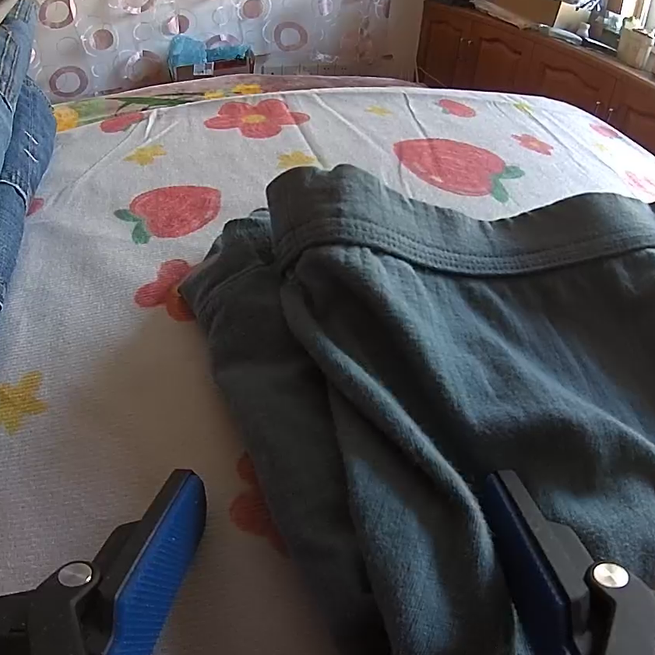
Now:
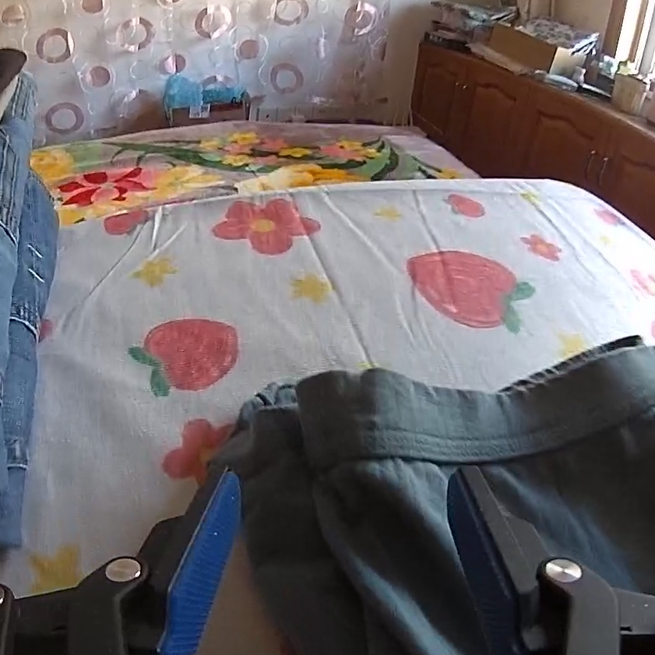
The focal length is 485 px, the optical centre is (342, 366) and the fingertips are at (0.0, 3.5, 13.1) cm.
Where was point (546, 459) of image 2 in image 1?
[533, 282]
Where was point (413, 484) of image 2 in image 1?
[382, 273]
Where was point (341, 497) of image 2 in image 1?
[307, 288]
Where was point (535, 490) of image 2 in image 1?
[521, 314]
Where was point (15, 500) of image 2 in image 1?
out of view
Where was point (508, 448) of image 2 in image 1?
[490, 265]
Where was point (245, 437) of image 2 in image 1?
[215, 254]
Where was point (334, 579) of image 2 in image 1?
[298, 377]
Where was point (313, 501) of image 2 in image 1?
[280, 301]
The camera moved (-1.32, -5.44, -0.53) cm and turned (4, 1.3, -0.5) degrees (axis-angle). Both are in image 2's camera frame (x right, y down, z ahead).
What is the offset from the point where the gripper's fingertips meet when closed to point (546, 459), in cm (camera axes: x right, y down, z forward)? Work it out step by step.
Match in image 1: (533, 282)
Lens distortion: too large to triangulate
Estimated depth ≈ 17.1 cm
Right of the camera ≈ 7.8 cm
Down from the camera ≈ 3.5 cm
Offset = (right, down, depth) - fingertips = (7.8, 3.5, 17.1) - (0.0, 3.5, 13.1) = (7.8, 0.0, 4.0) cm
Between the fingers? no
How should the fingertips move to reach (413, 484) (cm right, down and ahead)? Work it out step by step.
Match in image 1: (382, 273)
Lens distortion: small
With the camera's turn undone = (382, 273) rotated by (-4, -1.3, 0.5) degrees = (371, 308)
Shift in y = 308 - 484 = -176 px
Pixels from centre = 308 - 366 = -58 px
Depth = (focal length · move down - pixels from centre · move ahead) / shift = (485 · (-5.44) - (-58) · (-0.53)) / (-176) = (-2638.4 - 30.74) / (-176) = -2669.14 / (-176) = 15.2 cm
Right of the camera = (x - centre x) · depth / focal length = (413 - 342) · 15.2 / 485 = 2.2 cm
Down from the camera = (y - centre y) · depth / focal length = (484 - 366) · 15.2 / 485 = 3.7 cm
Offset = (right, down, depth) - fingertips = (2.2, 3.7, 15.2) - (0.0, 3.5, 13.1) = (2.2, 0.2, 2.1) cm
Between the fingers? no
